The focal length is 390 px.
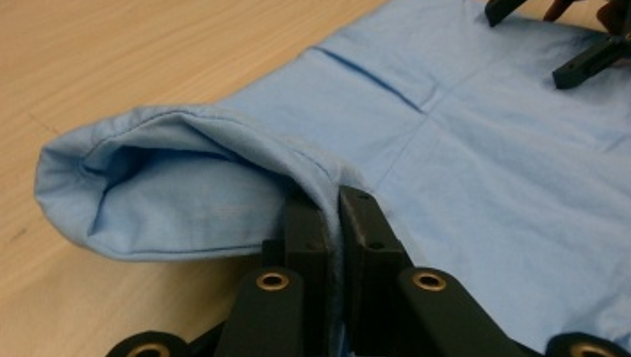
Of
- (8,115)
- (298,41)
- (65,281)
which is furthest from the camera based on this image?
(298,41)

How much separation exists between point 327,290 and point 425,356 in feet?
0.083

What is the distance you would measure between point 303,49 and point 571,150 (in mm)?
199

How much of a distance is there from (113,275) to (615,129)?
0.327 metres

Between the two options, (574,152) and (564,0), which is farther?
(564,0)

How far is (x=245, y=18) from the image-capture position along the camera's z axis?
33.3cm

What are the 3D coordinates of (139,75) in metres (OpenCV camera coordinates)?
(-0.123, -0.072, 0.266)

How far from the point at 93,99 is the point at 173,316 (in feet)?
0.534

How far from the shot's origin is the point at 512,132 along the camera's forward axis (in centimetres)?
25.6

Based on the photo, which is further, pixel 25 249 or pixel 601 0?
pixel 601 0

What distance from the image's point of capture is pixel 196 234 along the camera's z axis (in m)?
0.099

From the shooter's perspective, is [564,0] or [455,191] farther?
[564,0]

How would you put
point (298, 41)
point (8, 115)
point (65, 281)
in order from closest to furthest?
point (65, 281)
point (8, 115)
point (298, 41)

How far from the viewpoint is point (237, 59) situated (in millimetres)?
291

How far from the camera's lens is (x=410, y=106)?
0.862 ft

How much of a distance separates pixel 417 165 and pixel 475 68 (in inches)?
4.98

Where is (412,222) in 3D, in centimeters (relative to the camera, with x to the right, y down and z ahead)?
(5.0, 2.3, 20.3)

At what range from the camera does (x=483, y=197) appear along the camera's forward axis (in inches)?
8.66

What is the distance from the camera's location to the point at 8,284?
160mm

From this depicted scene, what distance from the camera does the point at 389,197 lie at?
0.690 feet

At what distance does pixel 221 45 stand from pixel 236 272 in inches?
7.69

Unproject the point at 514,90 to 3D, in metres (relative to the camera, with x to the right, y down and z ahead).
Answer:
(0.144, -0.064, 0.292)

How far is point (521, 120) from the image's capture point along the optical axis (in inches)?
10.58
